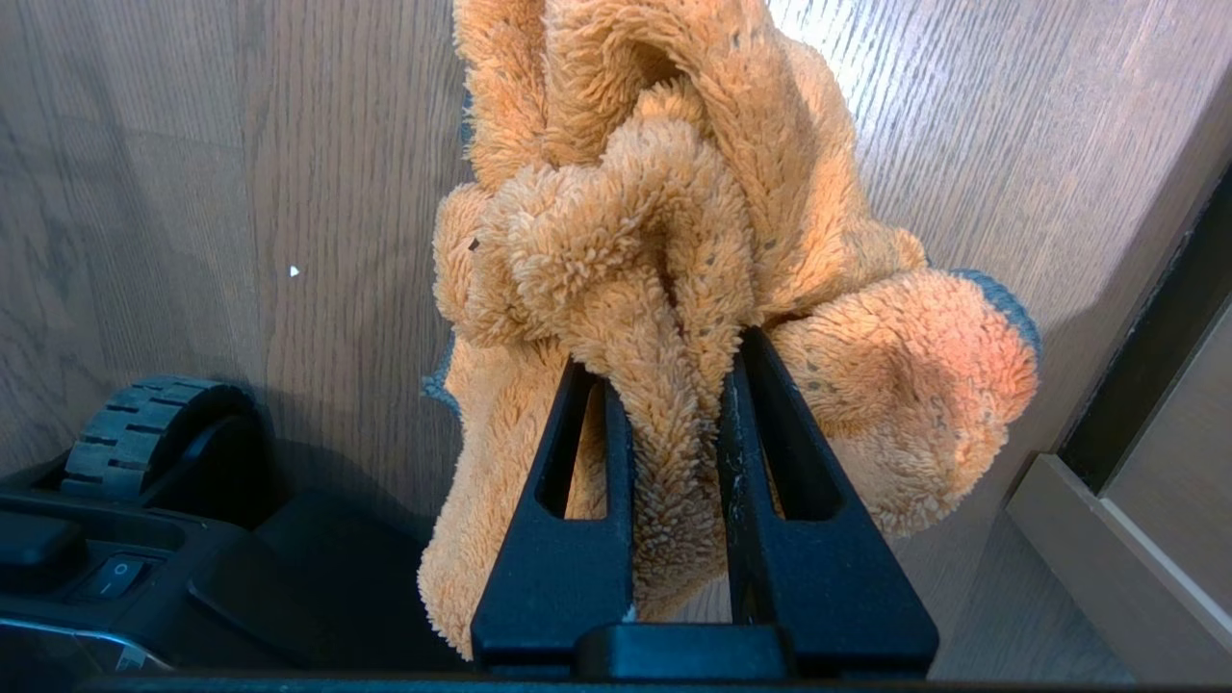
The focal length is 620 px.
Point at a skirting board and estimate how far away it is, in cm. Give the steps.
Pixel: (1161, 624)
Endpoints: (1087, 617), (1156, 546)
Size in the image = √((1156 − 1087)² + (617 − 546)²) = 99 px
Actual size ≈ 5.5 cm
Depth = focal length × actual size / size in the image = 620 × 5.5 / 99 = 34.4 cm
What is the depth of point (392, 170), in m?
0.38
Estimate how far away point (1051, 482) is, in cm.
38.9
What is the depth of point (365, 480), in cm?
47.2
